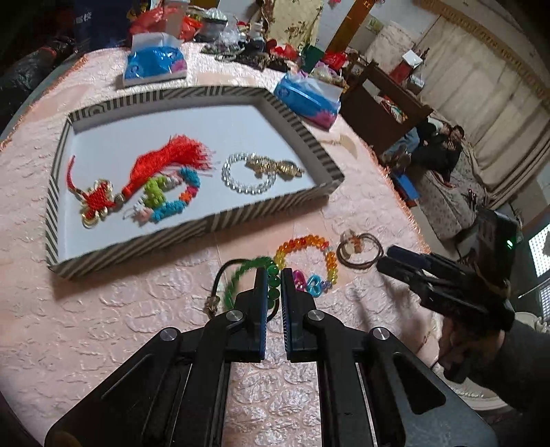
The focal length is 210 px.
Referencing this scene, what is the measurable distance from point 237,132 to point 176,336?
0.904 ft

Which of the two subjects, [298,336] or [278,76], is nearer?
[298,336]

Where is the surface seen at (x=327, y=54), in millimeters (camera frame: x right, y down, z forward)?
(858, -2668, 2415)

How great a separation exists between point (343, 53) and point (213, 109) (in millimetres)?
3393

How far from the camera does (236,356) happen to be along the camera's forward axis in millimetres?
66

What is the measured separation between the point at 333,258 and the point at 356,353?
6.71 inches

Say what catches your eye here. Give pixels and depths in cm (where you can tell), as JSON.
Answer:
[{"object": "clear bead bracelet", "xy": [245, 177]}, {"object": "charm", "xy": [359, 249], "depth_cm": 25.1}, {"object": "striped tray", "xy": [192, 227], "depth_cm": 16.2}, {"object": "green bead bracelet", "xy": [240, 278]}, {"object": "rainbow bead bracelet", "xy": [307, 263]}, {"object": "red tassel knot", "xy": [137, 178], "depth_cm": 18.1}]

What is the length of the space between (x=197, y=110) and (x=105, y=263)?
9.95 inches

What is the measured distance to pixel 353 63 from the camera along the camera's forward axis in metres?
2.290

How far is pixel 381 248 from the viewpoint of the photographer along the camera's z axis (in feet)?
0.879

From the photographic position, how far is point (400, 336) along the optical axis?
208 mm

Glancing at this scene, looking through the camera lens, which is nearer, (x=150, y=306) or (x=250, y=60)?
(x=150, y=306)

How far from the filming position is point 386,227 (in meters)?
0.297

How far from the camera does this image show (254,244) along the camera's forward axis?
0.675 feet

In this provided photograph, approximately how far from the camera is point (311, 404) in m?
0.140

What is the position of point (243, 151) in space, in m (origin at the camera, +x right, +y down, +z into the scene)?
(-0.038, -0.097, 0.263)

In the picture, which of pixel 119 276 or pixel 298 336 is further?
pixel 119 276

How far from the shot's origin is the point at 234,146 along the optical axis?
262mm
